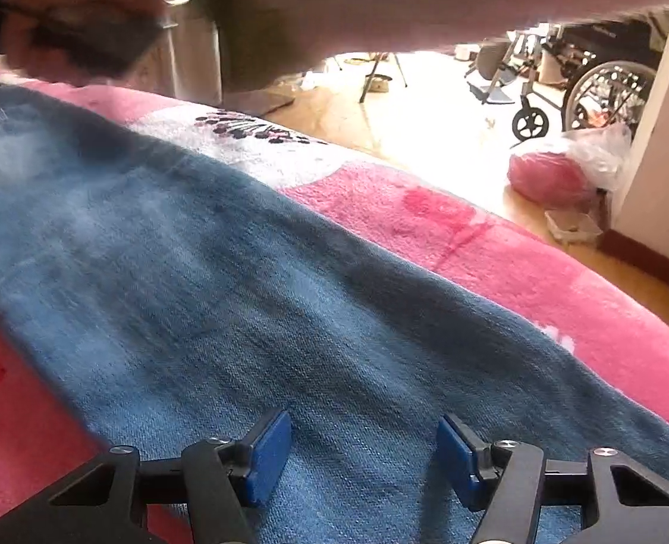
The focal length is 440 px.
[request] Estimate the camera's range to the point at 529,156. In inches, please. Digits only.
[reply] 48.2
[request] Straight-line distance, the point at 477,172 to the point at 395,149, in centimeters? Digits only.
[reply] 28.8
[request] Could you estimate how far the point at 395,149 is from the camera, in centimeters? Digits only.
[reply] 148.3
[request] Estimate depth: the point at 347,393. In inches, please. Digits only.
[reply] 6.5
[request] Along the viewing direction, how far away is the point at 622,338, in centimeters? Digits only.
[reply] 20.2
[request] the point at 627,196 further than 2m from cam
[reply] no
